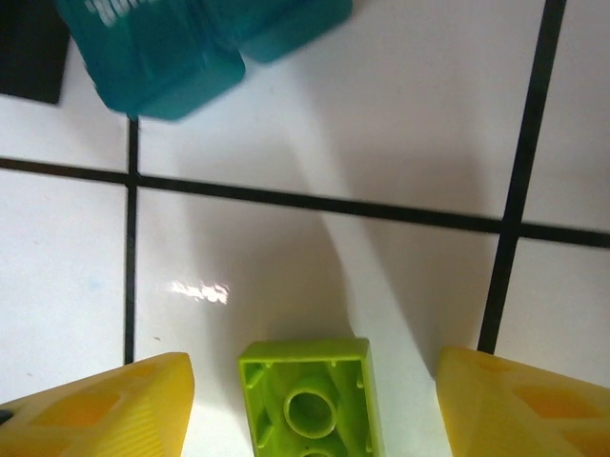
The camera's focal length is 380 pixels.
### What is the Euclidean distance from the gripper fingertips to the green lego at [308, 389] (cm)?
0.5

